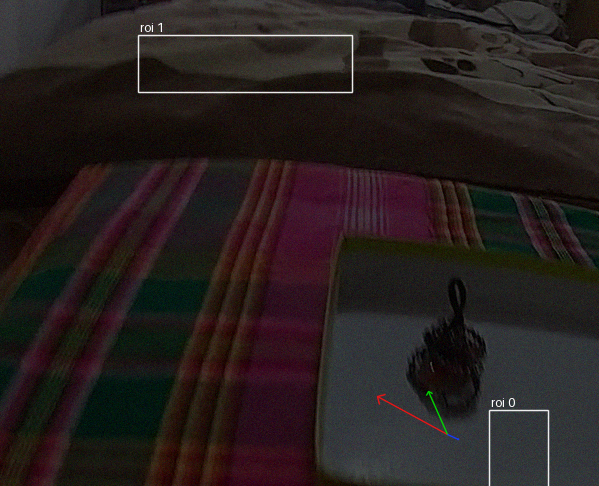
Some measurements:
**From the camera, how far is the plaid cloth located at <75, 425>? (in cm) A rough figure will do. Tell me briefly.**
Somewhere near 21 cm.

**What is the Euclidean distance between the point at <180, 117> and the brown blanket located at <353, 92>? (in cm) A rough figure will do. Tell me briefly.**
Approximately 25 cm.

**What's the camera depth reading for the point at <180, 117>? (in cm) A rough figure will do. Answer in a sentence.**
I'd estimate 71 cm.

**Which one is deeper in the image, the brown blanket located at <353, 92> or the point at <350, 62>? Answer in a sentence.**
The point at <350, 62> is farther.

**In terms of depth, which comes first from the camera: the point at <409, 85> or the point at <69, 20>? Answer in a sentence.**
I'd say the point at <409, 85>.

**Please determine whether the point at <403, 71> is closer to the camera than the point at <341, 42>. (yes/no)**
Yes

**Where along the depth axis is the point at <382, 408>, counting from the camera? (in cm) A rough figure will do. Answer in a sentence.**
It's about 22 cm away.

